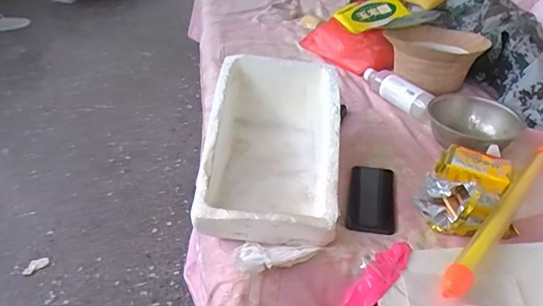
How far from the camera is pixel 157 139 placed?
1600 mm

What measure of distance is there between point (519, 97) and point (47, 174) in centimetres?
140.5

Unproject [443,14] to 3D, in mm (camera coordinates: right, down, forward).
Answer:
(483, -388, 1181)

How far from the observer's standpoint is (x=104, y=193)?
53.20 inches

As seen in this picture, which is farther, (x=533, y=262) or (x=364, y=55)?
(x=364, y=55)

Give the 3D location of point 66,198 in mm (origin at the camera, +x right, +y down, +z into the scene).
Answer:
(-639, 142, 1314)

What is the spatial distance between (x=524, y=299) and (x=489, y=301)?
4.9 centimetres

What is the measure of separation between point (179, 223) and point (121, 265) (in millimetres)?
197

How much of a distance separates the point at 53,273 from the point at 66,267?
0.03m

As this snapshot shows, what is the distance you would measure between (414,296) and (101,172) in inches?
47.33

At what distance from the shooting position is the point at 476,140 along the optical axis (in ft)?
2.65

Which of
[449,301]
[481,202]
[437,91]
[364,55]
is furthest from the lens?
[364,55]

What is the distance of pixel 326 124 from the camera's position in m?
0.69

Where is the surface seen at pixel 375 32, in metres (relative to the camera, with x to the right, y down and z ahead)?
(0.282, -0.327, 1.143)

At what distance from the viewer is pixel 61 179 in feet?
4.56

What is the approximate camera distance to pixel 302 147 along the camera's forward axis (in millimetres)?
811

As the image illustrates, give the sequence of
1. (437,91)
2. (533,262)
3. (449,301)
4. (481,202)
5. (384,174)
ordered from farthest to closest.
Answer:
(437,91) > (384,174) > (481,202) > (533,262) > (449,301)

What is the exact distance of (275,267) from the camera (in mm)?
578

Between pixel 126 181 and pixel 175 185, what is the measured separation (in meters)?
0.16

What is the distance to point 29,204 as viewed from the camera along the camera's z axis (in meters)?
1.30

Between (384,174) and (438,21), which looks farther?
(438,21)

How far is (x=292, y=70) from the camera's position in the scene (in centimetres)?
82.8
